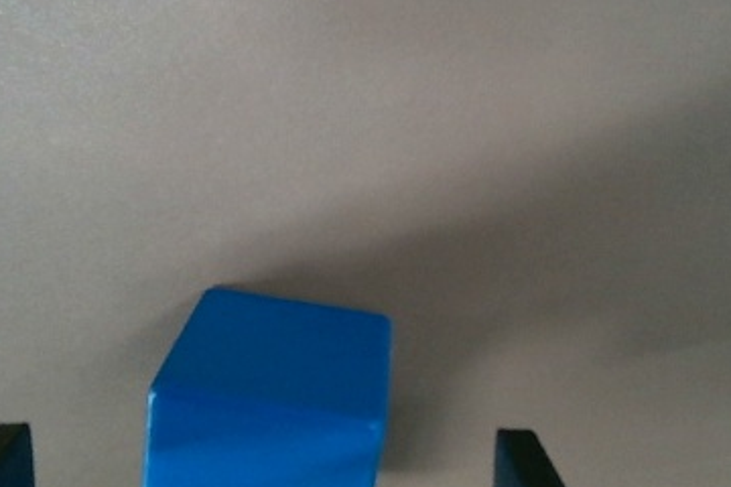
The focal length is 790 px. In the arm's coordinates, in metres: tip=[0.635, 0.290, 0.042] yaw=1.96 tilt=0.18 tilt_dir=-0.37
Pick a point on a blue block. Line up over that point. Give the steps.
Blue block: at (267, 443)
Spot straight below the gripper: (272, 449)
Gap right in the image ≈ -0.001 m
Gap up in the image ≈ 0.004 m
Image right, in the arm's axes = (cos(yaw), sin(yaw)) = (cos(1.96), sin(1.96)) = (-0.379, 0.925)
Image up, in the arm's axes = (-sin(yaw), cos(yaw)) = (-0.925, -0.379)
Move = gap right · image right + gap up · image up = -0.001 · (-0.379, 0.925) + 0.004 · (-0.925, -0.379) = (-0.003, -0.002) m
Goal = tip + move = (0.635, 0.290) + (-0.003, -0.002) = (0.632, 0.288) m
Distance to move = √((-0.003)² + (-0.002)²) = 0.004 m
Lined up already (within 0.02 m)? 0.004 < 0.02, so yes
